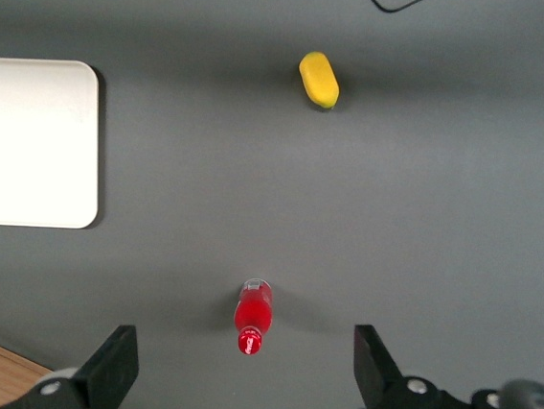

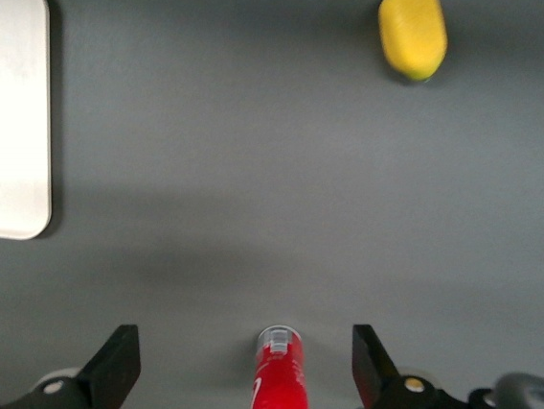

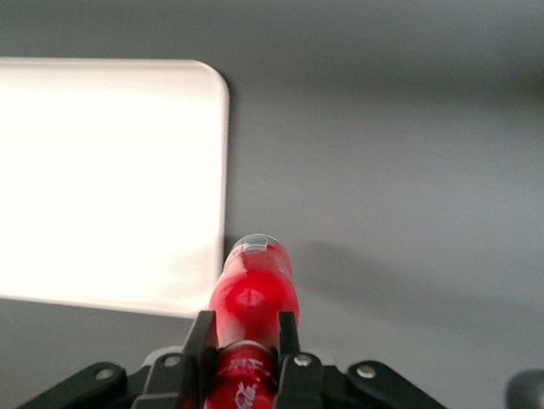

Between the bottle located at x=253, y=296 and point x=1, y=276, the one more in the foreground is the bottle located at x=253, y=296.
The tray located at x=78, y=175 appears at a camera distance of 40.1 cm.
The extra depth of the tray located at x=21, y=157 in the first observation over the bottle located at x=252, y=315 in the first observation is 10.5 cm.
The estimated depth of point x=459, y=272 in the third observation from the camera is 37.5 cm.
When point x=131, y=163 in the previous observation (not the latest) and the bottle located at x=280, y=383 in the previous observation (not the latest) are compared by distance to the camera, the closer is the bottle located at x=280, y=383 in the previous observation (not the latest).
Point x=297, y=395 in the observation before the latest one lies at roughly 32.8 cm from the camera.
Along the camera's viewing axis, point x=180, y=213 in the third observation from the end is 60.6 cm out.
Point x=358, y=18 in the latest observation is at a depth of 36.2 cm.
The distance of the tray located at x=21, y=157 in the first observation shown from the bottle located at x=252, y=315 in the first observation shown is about 45.7 cm.
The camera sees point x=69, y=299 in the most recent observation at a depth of 41.5 cm.
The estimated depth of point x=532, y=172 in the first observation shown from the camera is 60.9 cm.
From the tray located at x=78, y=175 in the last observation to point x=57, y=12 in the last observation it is 17.5 cm.
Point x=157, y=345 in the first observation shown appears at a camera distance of 62.5 cm.
